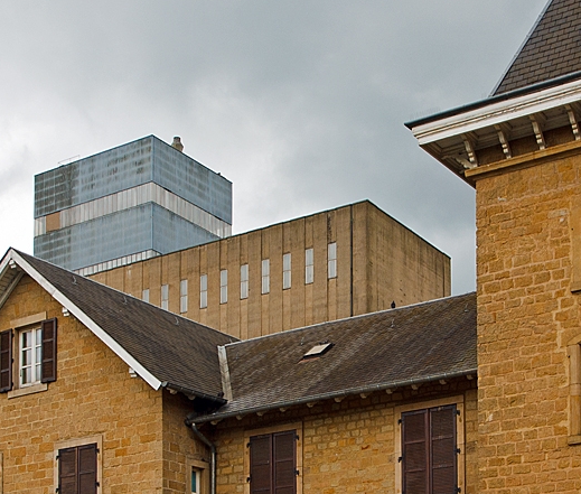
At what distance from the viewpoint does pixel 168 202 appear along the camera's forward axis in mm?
77628

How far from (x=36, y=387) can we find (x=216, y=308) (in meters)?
42.5

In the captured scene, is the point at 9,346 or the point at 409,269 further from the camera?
the point at 409,269

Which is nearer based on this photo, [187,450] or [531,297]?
[531,297]

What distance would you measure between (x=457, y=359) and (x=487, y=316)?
1.94 m

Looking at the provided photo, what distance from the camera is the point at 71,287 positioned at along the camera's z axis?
25.4m

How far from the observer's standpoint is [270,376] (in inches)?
976

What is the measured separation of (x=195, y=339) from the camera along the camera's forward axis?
89.5 ft

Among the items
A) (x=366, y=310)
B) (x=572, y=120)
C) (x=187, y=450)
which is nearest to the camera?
(x=572, y=120)

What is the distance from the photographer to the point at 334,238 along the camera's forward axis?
6247 centimetres

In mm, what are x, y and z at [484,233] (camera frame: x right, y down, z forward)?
(3027, -212, 19859)

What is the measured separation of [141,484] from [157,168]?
180 ft

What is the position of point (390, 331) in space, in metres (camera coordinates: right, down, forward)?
(1.94, 1.64, 24.80)

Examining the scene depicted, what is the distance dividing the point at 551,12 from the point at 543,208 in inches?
153

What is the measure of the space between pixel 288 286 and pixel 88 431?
40.7m

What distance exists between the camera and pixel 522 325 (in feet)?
62.5

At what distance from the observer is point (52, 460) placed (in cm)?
2464

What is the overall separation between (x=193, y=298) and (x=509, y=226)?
165 feet

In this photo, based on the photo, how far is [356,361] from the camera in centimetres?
2370

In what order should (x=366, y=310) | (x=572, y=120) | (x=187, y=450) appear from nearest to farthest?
(x=572, y=120) → (x=187, y=450) → (x=366, y=310)

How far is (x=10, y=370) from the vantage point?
1018 inches

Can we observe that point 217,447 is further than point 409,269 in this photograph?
No

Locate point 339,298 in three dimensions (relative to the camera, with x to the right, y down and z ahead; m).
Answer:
(2.38, 2.49, 61.59)
